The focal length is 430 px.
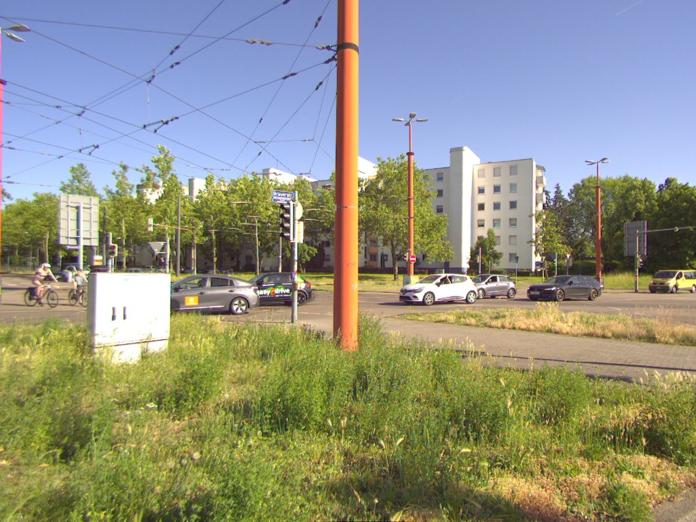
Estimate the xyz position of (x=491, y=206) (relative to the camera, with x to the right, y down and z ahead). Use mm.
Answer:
(24285, -8794, 71202)

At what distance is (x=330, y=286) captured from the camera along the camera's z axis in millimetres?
7724

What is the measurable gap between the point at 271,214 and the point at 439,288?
40.6 m

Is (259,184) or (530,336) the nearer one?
(530,336)

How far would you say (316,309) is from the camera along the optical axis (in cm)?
1643

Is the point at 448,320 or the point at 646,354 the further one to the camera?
the point at 448,320

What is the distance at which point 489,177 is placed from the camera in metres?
71.4

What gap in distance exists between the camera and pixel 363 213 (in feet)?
175

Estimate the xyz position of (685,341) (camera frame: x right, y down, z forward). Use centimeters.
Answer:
(726, 167, 884)

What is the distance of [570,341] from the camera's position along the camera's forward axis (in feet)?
28.7

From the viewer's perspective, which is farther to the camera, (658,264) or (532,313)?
(658,264)

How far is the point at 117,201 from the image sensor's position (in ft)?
171

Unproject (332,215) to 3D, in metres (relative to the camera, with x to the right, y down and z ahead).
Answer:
(-0.26, -0.78, 7.67)

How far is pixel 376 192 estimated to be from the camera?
5516 centimetres

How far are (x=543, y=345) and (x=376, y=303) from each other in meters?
10.9

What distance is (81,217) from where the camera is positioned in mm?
30791

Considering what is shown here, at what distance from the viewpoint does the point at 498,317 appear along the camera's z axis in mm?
12030

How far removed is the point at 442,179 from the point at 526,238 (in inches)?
863

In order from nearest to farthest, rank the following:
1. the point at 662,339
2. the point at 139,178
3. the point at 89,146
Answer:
the point at 662,339, the point at 89,146, the point at 139,178

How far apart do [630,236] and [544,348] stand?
40362mm

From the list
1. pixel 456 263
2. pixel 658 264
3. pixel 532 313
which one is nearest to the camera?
pixel 532 313

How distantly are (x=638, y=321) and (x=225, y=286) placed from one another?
12948 millimetres

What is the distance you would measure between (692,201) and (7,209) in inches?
4061
